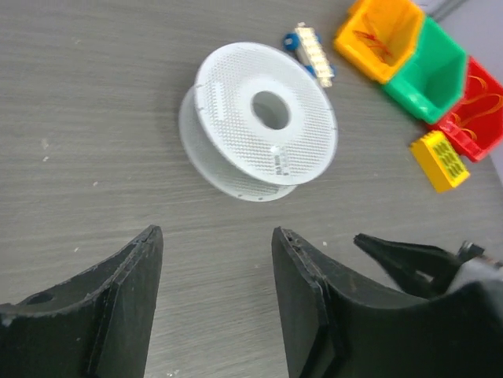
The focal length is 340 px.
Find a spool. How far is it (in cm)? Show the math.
Pixel: (257, 125)
Edges: (213, 52), (293, 188)
Size in pixels = sqrt((293 - 213)**2 + (188 - 52)**2) = 158 px
Real size ~ 18.8 cm
Depth = focal length * real size / size in pixels = 340 * 18.8 / 158 = 40.5 cm
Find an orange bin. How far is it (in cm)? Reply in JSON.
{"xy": [377, 35], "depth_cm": 68.5}
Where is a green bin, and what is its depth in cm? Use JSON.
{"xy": [438, 61], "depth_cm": 69.2}
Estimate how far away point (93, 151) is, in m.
0.38
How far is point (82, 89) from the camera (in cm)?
39.6
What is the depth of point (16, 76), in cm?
36.9
